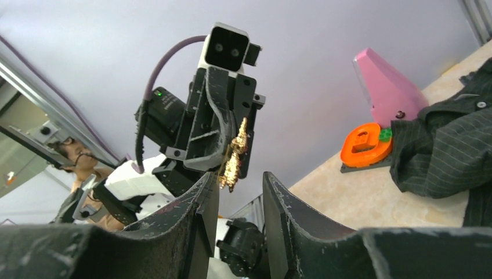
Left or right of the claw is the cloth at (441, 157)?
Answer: right
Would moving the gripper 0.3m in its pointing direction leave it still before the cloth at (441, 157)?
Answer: no
